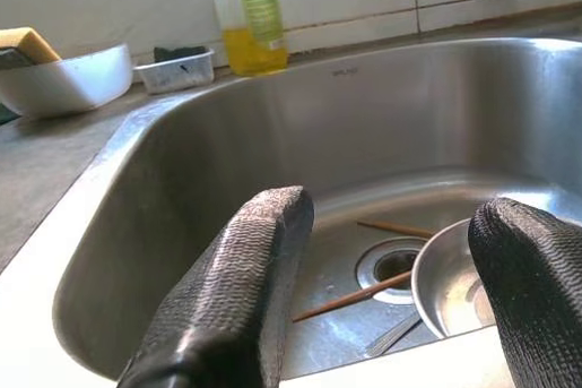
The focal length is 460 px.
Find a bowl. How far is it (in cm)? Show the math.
Location: (69, 85)
Opposite edges: (60, 61), (70, 114)
Size in the image = sqrt((70 - 60)^2 + (114 - 61)^2) = 54 px
True size ≈ 5.5 cm
Distance from the camera = focal length * true size / size in the image = 460 * 5.5 / 54 = 46.9 cm
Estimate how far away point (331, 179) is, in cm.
58.6
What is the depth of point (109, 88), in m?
0.470
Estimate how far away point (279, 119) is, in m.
0.538
